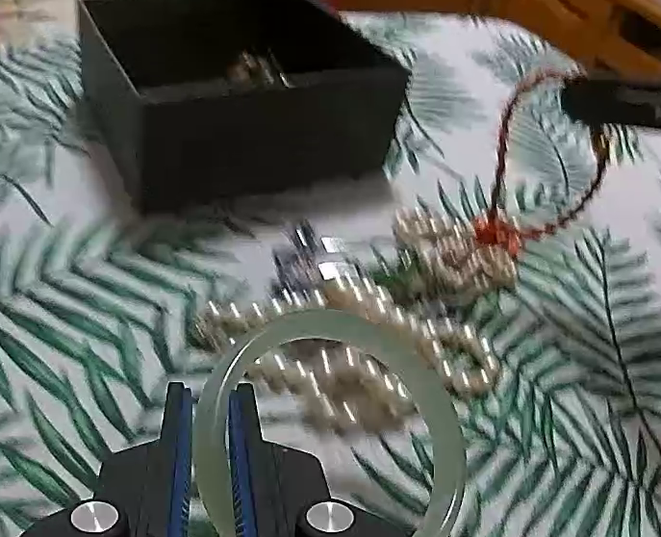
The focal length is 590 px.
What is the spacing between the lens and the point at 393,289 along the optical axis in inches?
9.06

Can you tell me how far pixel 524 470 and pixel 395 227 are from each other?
0.122 meters

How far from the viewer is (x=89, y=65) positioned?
0.267 meters

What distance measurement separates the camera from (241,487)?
91mm

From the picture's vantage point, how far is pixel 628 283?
0.908ft

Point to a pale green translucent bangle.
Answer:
[444, 447]

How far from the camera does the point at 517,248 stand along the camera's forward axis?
27.3 cm

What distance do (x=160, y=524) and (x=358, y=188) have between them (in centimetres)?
22.2

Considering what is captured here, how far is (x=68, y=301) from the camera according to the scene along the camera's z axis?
19.8cm

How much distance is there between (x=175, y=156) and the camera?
8.80 inches

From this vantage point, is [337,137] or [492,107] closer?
[337,137]

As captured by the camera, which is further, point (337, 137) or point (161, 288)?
point (337, 137)

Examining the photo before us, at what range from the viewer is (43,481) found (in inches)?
5.86

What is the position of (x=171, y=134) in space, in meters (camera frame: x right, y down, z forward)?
(-0.059, -0.051, 0.215)

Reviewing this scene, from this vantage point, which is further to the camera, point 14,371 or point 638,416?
point 638,416

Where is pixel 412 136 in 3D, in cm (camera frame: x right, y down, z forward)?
(4.8, -7.5, 33.2)

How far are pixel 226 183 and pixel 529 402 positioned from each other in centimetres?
15.2

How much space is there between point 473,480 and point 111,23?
0.918 ft
